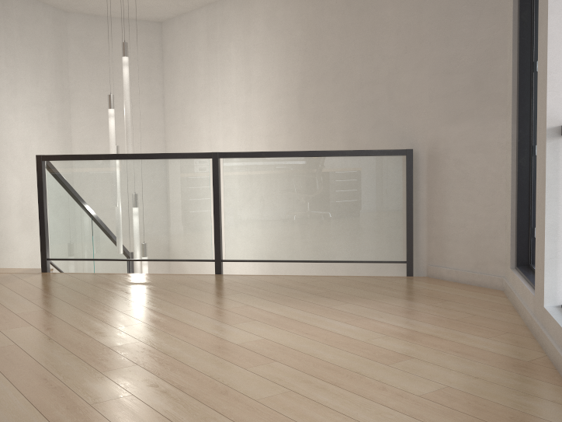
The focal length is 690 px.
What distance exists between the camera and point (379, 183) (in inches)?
213

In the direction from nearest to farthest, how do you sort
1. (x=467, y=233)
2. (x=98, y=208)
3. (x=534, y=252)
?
(x=534, y=252) → (x=467, y=233) → (x=98, y=208)

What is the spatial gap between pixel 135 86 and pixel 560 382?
23.3 feet

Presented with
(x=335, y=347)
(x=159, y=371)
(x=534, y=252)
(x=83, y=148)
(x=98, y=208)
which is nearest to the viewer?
(x=159, y=371)

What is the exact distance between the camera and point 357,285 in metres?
5.08

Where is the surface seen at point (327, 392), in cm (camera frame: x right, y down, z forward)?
(19, 75, 283)

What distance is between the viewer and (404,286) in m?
5.01

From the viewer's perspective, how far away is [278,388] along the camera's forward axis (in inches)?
114

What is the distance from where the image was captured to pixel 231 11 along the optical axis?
24.8ft

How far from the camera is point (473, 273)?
498 centimetres

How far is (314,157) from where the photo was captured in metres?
5.48

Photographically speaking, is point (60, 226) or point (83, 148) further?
point (83, 148)

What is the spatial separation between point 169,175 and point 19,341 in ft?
7.41

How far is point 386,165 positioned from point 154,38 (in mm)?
4735

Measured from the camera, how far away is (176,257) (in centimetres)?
577

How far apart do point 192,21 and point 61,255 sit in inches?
143

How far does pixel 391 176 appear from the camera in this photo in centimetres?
538

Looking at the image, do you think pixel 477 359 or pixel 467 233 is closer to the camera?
pixel 477 359

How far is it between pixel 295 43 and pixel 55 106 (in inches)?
123

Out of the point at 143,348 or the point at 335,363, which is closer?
the point at 335,363

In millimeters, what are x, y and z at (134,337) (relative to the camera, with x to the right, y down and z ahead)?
(-793, 687, 3771)

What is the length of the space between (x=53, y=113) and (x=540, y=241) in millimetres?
6152

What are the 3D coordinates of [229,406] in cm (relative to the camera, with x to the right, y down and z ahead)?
(-20, 76, 271)
